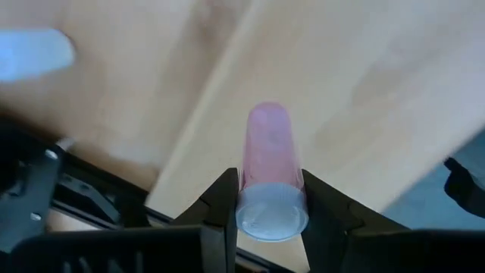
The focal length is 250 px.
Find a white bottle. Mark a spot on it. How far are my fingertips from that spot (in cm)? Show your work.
Where the fingertips would meet: at (267, 181), depth ≈ 11.0 cm
White bottle: at (35, 49), depth ≈ 18.4 cm
Forward = object depth - fingertip depth = 18.4 - 11.0 = 7.4 cm
Right of the fingertips ≈ -16.9 cm
Down from the fingertips ≈ -8.7 cm
Straight-line distance = √(forward² + right² + down²) = √(7.4² + (-16.9)² + (-8.7)²) = 20.4 cm
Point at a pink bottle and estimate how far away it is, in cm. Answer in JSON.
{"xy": [271, 215], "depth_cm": 8.2}
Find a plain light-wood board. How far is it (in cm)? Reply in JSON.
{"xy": [369, 65], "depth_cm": 16.9}
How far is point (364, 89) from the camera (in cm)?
17.7
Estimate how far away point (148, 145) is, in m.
0.267
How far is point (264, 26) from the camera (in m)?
0.162
